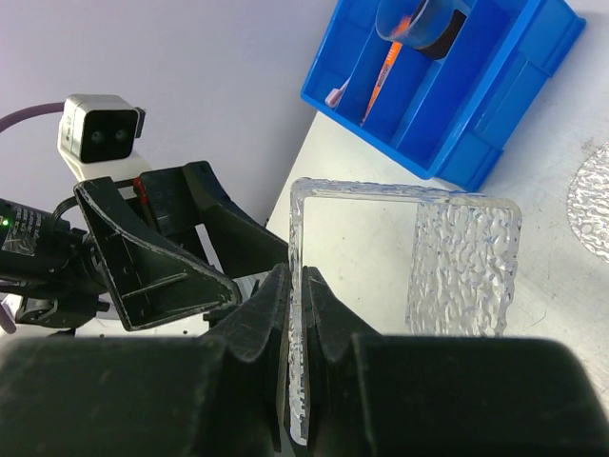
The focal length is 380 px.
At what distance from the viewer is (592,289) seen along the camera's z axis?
309mm

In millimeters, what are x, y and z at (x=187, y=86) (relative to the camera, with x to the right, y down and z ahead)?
(-210, -259, 685)

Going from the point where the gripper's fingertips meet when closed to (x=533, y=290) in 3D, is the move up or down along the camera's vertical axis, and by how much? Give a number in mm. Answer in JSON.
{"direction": "down", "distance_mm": 41}

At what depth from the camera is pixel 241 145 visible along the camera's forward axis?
782 mm

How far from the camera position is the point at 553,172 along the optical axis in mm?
351

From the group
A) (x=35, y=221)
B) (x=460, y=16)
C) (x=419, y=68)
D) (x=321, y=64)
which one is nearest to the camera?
(x=35, y=221)

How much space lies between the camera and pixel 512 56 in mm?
323

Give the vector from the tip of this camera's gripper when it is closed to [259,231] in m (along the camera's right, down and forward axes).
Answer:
(-0.028, -0.015, 0.122)

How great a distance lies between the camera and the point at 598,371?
29.6 centimetres

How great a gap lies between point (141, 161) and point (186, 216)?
0.056 m

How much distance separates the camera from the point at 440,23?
397 millimetres

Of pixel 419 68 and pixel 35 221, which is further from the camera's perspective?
pixel 419 68

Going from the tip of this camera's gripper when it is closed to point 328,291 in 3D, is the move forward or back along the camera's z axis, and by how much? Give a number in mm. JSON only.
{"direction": "back", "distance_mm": 39}

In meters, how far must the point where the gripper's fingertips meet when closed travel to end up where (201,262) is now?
0.091

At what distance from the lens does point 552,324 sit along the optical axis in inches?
12.96

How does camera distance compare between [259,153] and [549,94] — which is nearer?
[549,94]

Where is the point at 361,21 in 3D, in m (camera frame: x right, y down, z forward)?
(0.094, -0.328, 0.593)

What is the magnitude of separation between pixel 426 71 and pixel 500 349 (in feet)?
1.769

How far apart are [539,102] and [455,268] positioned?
0.300 metres

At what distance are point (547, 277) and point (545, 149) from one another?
123 mm

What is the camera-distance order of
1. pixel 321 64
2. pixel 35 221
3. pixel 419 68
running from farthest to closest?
pixel 321 64 → pixel 419 68 → pixel 35 221

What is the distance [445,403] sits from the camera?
0.098ft

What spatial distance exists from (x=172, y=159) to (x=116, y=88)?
6.30 inches

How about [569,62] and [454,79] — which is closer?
[569,62]

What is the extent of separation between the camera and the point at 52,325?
1.147 feet

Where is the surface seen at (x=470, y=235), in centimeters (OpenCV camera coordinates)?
(7.4, 0.4, 16.4)

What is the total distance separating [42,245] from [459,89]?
1.459 ft
